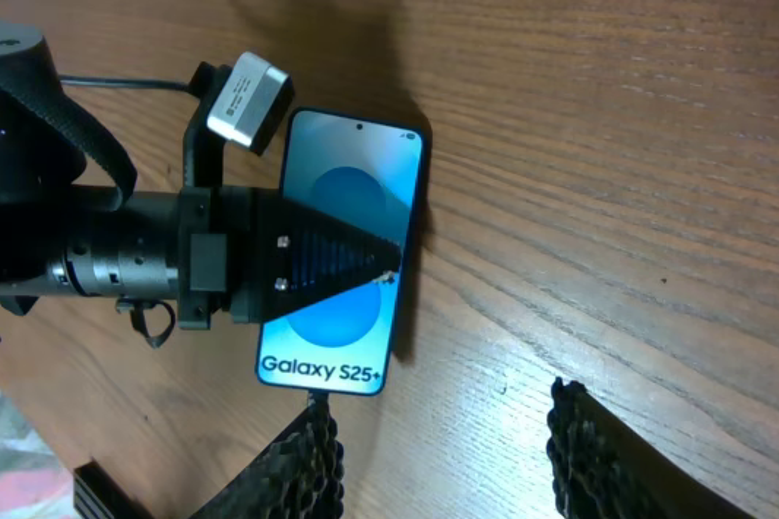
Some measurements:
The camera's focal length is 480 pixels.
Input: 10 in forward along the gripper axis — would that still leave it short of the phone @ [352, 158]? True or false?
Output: False.
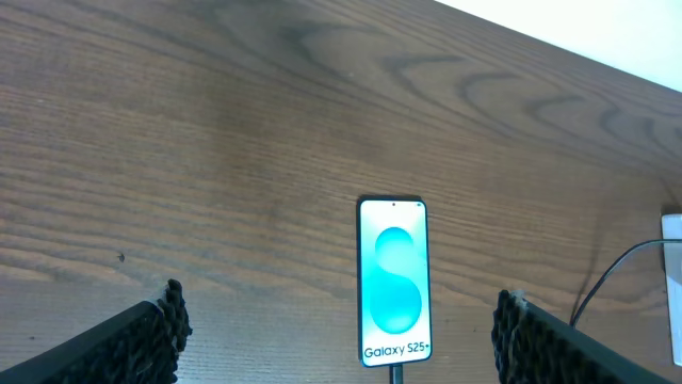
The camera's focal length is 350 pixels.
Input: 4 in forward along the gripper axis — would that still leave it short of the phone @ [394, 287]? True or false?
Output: True.
